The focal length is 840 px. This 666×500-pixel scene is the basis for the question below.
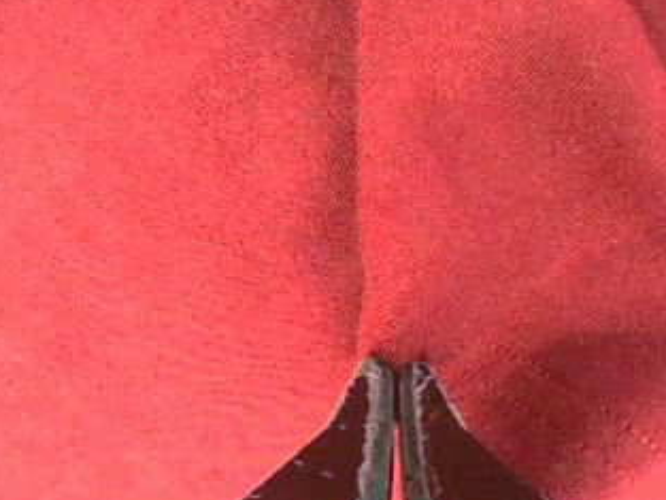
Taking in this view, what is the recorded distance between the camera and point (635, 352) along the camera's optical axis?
0.153 meters

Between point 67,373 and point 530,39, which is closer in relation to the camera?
point 530,39

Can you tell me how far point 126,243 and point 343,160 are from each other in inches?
1.51

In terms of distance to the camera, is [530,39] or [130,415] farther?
[130,415]

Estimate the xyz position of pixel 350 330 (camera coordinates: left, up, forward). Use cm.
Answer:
(-0.3, -1.5, 15.3)

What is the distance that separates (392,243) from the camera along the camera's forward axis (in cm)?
14.1

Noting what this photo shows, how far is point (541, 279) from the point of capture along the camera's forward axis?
0.146m

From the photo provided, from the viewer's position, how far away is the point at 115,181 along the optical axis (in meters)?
0.136

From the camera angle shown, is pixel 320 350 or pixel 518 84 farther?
pixel 320 350

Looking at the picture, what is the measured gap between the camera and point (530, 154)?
13.5 centimetres

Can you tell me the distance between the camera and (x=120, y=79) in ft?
0.421

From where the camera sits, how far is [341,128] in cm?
13.4

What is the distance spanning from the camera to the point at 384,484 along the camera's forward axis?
89mm

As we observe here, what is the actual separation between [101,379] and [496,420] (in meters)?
0.074

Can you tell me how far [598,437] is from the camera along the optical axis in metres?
0.159

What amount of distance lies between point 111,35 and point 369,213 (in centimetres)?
4.8

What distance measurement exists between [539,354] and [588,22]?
6.1 centimetres

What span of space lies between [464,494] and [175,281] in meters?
0.075

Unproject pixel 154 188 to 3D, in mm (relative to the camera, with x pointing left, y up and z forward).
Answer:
(28, 10, 137)

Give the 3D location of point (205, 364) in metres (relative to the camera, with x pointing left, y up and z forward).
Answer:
(0.023, -0.021, 0.154)

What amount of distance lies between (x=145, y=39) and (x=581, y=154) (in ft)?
0.232
